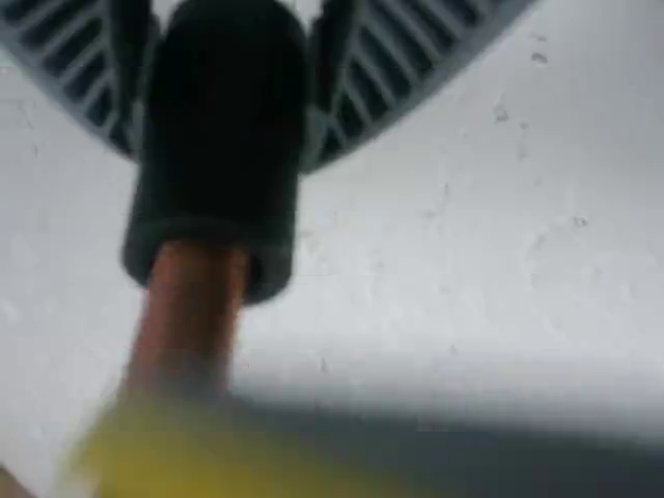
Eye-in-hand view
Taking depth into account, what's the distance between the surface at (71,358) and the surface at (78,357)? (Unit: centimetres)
0.4 centimetres
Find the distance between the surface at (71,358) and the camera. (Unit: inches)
9.5 inches
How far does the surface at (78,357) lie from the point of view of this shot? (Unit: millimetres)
241 millimetres
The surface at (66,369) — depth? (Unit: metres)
0.241 metres
